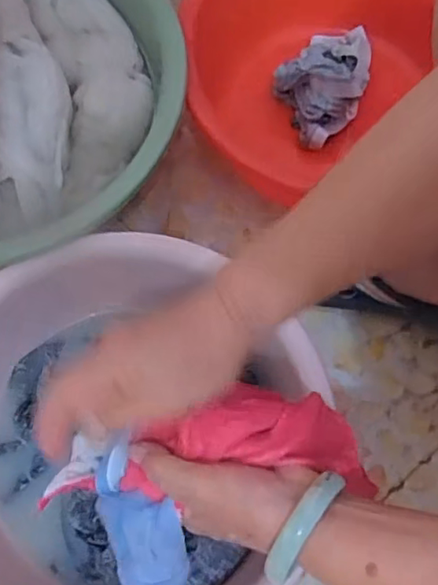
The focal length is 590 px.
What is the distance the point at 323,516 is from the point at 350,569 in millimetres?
33

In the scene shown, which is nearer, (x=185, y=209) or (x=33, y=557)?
(x=33, y=557)

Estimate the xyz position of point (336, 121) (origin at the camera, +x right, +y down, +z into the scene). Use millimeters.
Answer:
(150, -216, 795)

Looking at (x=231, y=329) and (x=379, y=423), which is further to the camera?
(x=379, y=423)

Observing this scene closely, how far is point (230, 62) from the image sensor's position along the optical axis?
875 millimetres

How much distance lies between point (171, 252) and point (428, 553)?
379mm

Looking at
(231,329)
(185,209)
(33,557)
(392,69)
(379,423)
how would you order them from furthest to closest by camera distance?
(392,69)
(185,209)
(379,423)
(33,557)
(231,329)

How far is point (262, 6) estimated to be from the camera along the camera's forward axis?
82.3 cm

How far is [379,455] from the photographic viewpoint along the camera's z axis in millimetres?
678

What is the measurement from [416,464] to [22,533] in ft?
1.476

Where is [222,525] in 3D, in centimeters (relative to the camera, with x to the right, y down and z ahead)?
(0.2, 14.6, 35.4)

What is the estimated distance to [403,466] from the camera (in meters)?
0.680

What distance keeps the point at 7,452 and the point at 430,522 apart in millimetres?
460

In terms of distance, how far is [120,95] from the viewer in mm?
695

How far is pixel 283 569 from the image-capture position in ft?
1.100

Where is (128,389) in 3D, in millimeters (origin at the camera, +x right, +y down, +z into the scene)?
(-53, 57, 333)

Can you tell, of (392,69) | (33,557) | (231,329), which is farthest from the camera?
(392,69)

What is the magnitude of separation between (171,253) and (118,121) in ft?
0.616

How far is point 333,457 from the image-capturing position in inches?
15.94

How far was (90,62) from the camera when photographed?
70.6 cm

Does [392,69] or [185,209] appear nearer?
[185,209]

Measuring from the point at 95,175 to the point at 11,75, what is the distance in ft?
0.464

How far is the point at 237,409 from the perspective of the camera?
0.382 m
